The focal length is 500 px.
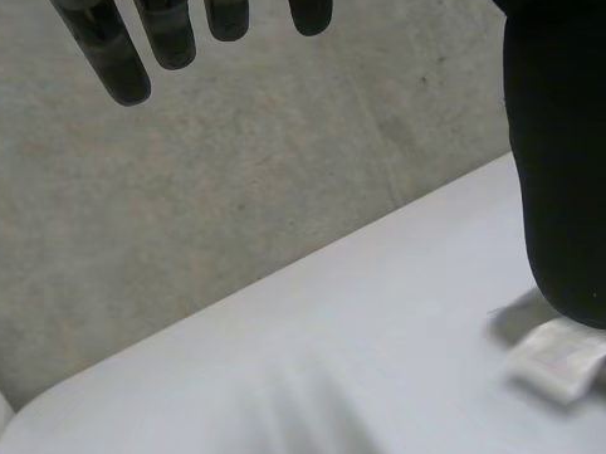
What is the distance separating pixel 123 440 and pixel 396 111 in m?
0.52

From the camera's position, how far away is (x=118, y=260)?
0.63 m

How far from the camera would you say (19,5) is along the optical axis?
1.852 ft

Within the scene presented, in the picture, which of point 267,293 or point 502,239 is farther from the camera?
point 267,293

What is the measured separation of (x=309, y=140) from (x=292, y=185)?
6.5 centimetres

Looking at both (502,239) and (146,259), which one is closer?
(502,239)

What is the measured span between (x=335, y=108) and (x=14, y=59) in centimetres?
38.4

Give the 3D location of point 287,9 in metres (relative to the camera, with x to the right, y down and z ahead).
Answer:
(-0.020, -0.279, 0.629)

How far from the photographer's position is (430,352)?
0.37 meters

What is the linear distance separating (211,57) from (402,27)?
0.26 metres

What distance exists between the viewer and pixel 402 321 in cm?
43.0

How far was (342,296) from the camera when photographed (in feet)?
1.74

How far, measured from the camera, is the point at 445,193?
26.95 inches

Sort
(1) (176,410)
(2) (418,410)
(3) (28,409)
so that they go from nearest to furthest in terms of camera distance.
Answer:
(2) (418,410) < (1) (176,410) < (3) (28,409)

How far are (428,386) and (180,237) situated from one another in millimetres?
405

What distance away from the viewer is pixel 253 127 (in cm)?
64.4

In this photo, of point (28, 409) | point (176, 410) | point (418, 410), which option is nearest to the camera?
point (418, 410)

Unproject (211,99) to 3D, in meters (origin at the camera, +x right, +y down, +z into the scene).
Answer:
(-0.114, -0.160, 0.627)

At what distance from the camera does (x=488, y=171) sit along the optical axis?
2.273 feet

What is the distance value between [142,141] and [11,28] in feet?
0.60

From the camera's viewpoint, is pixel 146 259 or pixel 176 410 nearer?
pixel 176 410

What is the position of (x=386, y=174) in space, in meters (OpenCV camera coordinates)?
(0.119, -0.075, 0.696)

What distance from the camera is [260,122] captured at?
64.5 centimetres
